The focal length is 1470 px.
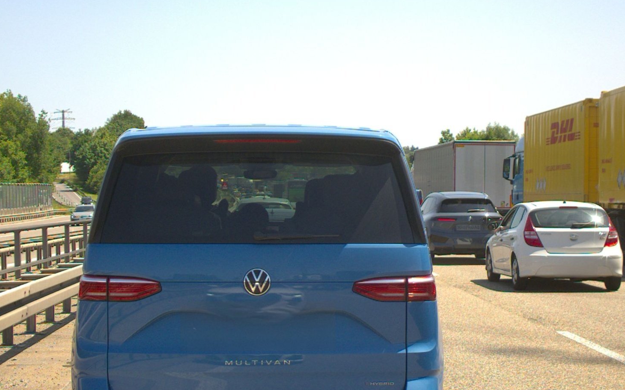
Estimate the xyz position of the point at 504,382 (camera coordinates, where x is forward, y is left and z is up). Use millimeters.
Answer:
(12219, -1596, -1552)

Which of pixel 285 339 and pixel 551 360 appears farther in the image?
pixel 551 360

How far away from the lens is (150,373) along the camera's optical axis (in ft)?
23.1

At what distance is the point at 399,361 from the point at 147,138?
1816 millimetres

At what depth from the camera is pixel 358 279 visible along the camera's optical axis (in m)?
7.06

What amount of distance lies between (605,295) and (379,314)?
16.7 metres

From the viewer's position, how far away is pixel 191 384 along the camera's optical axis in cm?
699

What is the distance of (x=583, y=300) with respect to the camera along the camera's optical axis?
72.4ft

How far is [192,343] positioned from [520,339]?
9207 millimetres

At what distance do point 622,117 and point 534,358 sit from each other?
20854 mm

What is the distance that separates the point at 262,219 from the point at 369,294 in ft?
2.62

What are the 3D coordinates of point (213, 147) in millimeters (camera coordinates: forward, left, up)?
(7057, 477, 226)

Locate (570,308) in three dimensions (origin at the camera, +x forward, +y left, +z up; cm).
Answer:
(2037, -357, -157)

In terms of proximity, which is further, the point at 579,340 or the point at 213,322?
the point at 579,340

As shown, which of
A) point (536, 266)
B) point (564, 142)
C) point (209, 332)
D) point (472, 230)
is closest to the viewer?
point (209, 332)

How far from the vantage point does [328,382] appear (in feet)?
23.0

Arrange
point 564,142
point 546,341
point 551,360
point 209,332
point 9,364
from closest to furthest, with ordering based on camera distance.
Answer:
point 209,332 < point 9,364 < point 551,360 < point 546,341 < point 564,142

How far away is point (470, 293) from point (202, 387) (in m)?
16.5

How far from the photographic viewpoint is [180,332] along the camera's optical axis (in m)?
7.05

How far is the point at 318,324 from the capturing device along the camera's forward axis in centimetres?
713

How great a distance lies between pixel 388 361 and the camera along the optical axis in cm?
707

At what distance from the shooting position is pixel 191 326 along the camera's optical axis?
7.10 m
